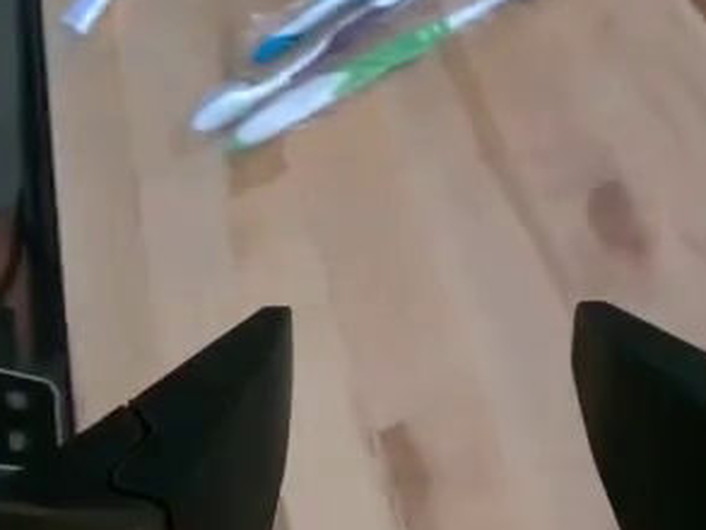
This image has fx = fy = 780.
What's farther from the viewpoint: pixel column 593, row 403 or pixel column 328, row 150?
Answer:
pixel column 328, row 150
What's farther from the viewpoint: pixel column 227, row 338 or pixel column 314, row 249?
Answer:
pixel column 314, row 249
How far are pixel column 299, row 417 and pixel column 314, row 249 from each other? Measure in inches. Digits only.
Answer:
2.8
